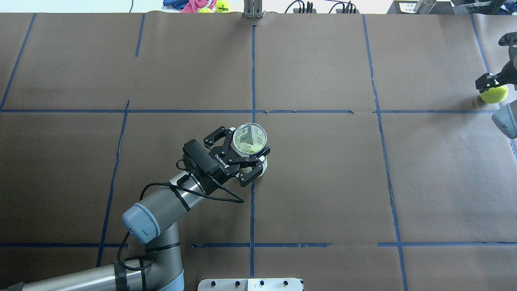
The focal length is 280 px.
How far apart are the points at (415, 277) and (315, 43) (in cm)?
77.5
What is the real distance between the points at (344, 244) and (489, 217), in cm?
42.1
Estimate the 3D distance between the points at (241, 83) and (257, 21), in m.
0.264
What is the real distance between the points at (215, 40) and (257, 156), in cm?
56.0
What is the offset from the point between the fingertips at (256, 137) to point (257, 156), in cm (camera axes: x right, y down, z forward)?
0.2, 4.4, -3.8
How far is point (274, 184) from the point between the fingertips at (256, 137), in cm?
20.8
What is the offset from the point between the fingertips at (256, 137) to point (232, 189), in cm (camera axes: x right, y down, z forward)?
-7.0, 14.7, 14.9
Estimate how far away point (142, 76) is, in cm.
93.9
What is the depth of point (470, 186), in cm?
81.8
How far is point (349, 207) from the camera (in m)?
0.793
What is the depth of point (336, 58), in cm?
97.5
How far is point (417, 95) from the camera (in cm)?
92.9
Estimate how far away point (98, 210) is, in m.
0.788
